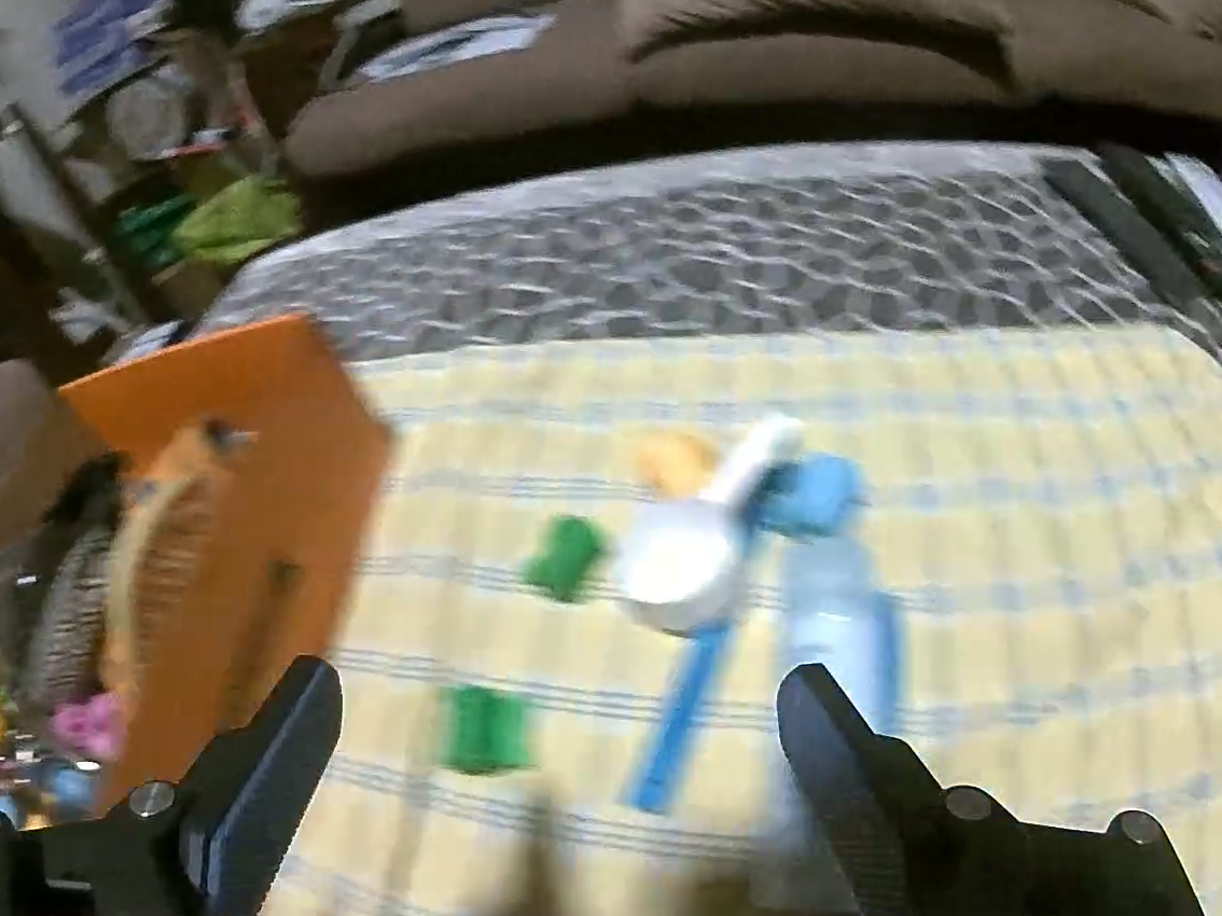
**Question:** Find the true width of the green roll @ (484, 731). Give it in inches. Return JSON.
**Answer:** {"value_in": 1.1}

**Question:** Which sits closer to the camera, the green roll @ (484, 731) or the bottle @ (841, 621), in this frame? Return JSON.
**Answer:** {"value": "bottle"}

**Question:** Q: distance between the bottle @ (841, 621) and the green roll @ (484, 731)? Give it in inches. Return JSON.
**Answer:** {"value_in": 4.8}

